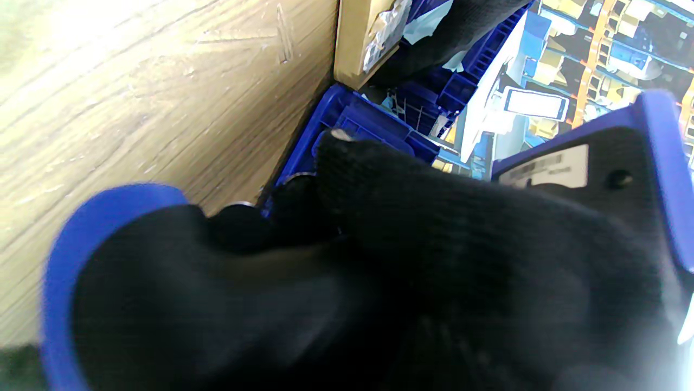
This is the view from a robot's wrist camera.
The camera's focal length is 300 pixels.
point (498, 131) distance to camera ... 668 millimetres
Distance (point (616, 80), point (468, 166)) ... 499 millimetres
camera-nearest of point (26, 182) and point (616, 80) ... Point (26, 182)
